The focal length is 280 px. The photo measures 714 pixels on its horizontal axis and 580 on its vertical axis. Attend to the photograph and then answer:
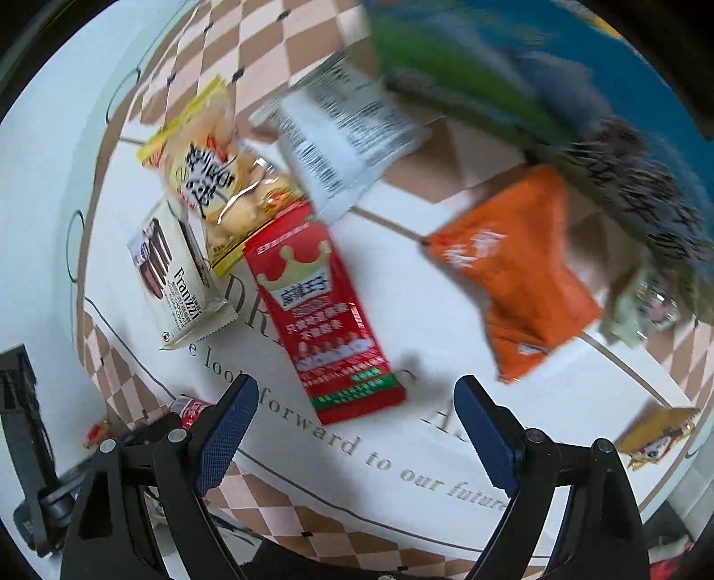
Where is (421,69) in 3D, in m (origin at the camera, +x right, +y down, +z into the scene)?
(0.032, -0.115, 0.097)

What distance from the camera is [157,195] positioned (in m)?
0.222

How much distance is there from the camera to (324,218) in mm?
161

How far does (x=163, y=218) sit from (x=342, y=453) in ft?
0.788

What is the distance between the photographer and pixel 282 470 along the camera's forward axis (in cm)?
21.4

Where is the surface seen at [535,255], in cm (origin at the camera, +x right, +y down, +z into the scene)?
(9.4, -2.4, 12.1)

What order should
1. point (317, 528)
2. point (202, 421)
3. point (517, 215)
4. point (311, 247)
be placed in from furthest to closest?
1. point (317, 528)
2. point (311, 247)
3. point (517, 215)
4. point (202, 421)

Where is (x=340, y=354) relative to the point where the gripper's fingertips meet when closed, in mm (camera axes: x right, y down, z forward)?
(-12, -2, 45)

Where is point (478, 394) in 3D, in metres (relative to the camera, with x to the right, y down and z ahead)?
(0.045, 0.034, 0.089)

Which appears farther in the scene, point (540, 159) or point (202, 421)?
point (540, 159)

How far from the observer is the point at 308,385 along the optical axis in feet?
0.598

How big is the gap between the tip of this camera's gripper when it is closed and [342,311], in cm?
5.1

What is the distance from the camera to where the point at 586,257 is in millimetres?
137

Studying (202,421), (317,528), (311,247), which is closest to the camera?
(202,421)

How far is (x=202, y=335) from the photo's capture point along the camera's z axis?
185mm

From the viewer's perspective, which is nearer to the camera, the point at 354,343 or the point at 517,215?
the point at 517,215

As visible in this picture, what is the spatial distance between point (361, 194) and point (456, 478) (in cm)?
22.1

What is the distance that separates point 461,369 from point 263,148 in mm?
206

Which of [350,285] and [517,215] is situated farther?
[350,285]

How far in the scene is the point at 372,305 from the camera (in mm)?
173

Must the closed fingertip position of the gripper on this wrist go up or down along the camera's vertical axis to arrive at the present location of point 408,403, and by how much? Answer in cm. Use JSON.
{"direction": "down", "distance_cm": 3.4}

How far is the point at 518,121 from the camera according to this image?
102 millimetres

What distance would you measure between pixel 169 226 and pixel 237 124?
0.101 metres

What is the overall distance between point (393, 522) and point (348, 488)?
2.58 inches

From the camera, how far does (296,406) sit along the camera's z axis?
19.7 cm

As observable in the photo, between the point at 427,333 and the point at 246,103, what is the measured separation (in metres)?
0.235

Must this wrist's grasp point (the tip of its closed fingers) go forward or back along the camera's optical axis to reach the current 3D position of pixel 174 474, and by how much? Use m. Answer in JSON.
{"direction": "back", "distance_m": 0.081}
